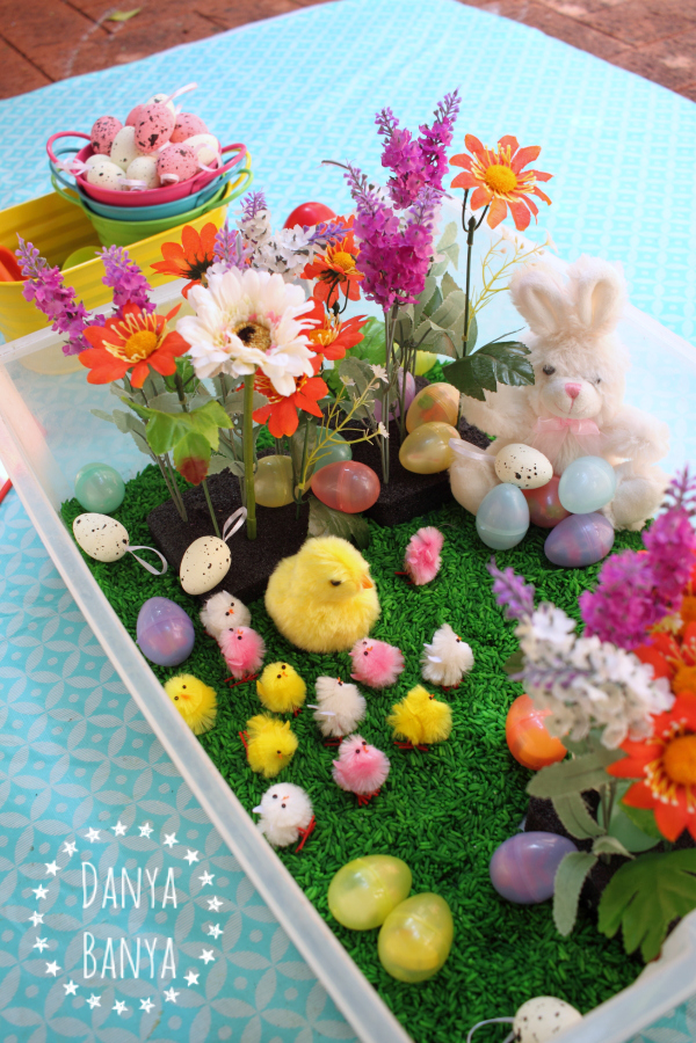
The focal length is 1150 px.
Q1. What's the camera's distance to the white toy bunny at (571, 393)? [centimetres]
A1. Roughly 86.1 cm.

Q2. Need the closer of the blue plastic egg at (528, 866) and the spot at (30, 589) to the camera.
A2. It looks like the blue plastic egg at (528, 866) is nearer.

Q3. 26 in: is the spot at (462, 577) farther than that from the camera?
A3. yes

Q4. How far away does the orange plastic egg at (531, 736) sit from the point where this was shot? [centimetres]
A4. Roughly 76.1 cm.

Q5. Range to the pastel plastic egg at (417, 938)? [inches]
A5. That's 26.8 in.

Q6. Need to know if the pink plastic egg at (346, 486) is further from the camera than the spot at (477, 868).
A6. yes

